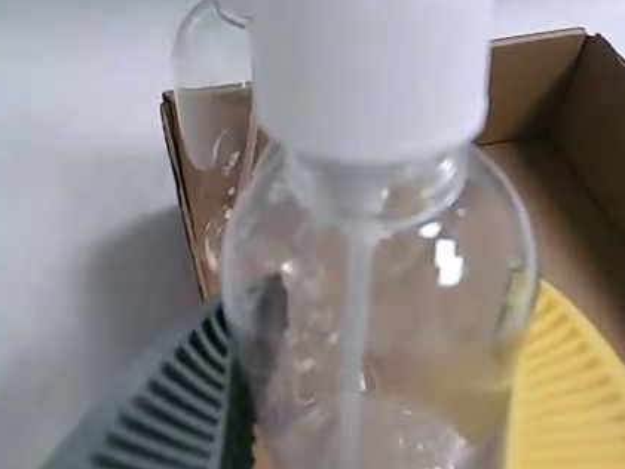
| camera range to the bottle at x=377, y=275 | 11.7cm |
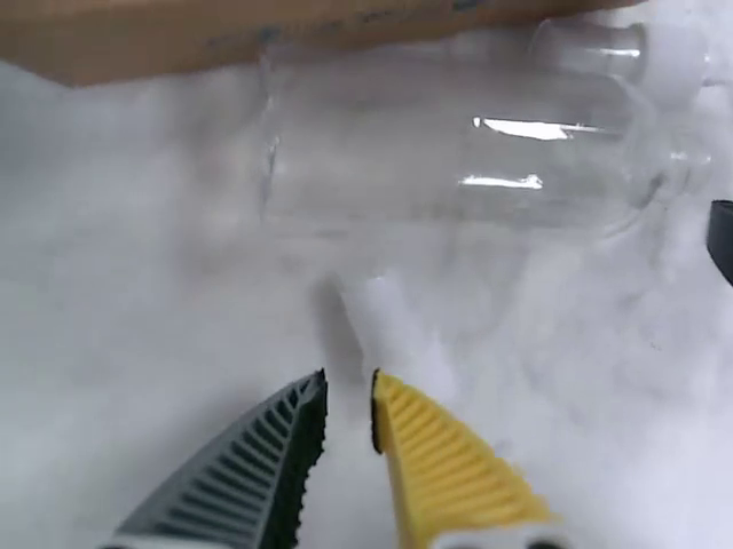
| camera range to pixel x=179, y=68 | 13.7cm |
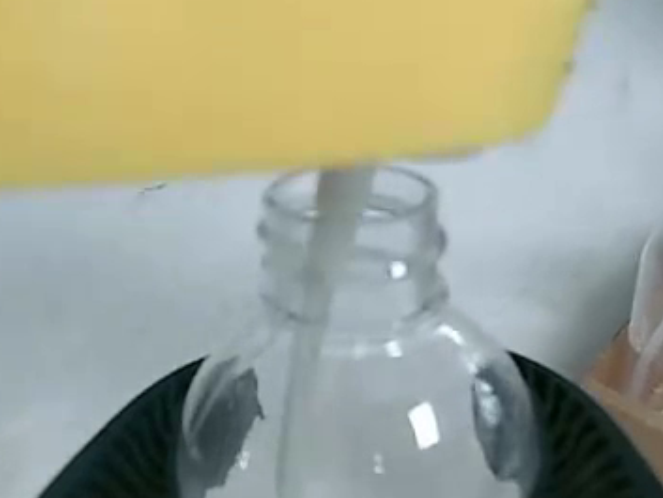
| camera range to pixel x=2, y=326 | 35.4cm |
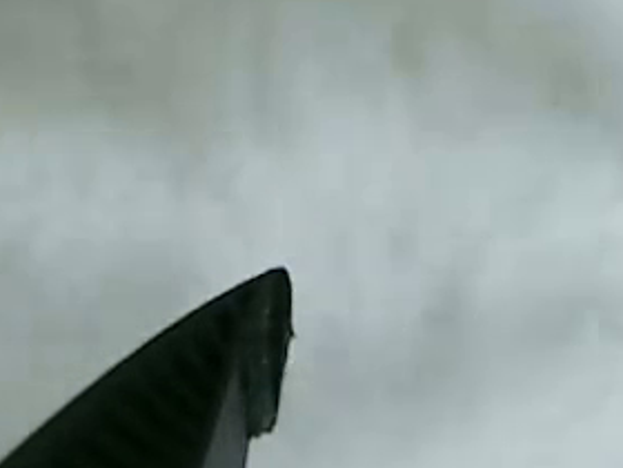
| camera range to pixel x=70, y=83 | 14.7cm |
